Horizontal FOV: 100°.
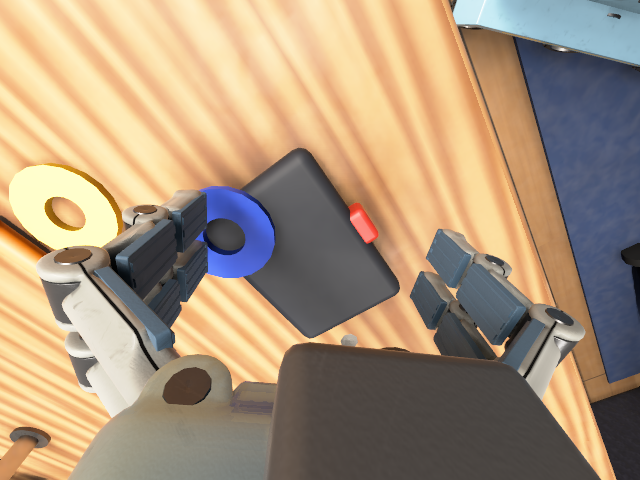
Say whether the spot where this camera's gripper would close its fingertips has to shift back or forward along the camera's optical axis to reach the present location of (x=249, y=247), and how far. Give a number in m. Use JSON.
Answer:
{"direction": "forward", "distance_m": 0.021}

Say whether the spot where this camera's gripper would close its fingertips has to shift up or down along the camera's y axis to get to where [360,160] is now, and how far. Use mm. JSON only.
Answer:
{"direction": "up", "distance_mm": 59}

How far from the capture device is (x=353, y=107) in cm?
16.8

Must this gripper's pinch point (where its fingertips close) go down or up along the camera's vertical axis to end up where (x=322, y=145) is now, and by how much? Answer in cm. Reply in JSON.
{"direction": "up", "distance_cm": 6.8}

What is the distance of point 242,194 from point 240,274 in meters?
0.056

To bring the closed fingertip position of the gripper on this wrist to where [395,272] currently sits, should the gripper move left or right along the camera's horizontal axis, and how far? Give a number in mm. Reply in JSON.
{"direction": "right", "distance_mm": 64}

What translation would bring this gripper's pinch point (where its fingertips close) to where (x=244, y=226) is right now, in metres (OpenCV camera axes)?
(-0.046, -0.014, 0.014)

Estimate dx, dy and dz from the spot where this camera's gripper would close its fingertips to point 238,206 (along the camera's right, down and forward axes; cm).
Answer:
(-4.7, -2.5, 0.8)

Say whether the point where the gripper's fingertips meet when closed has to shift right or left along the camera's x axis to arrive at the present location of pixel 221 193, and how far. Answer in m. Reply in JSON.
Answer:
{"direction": "left", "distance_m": 0.056}

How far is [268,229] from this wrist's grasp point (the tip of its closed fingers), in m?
0.037

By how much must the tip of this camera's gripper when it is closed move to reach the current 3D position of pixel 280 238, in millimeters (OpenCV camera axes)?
(-25, -6, 25)

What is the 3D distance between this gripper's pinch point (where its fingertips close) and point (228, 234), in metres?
0.063

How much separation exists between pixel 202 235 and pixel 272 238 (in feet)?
0.140

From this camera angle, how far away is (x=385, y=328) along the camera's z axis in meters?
0.258

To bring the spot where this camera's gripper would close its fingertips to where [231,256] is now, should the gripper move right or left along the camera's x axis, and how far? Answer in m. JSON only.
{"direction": "left", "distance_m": 0.057}

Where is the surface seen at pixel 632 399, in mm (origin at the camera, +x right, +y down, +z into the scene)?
(1826, 932, 1576)

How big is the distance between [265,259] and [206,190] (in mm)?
55

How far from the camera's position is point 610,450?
4.878 feet

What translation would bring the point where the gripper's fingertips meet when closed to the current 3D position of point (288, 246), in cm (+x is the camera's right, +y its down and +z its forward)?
(-2.1, -0.1, 2.8)

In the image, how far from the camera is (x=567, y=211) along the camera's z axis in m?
1.033
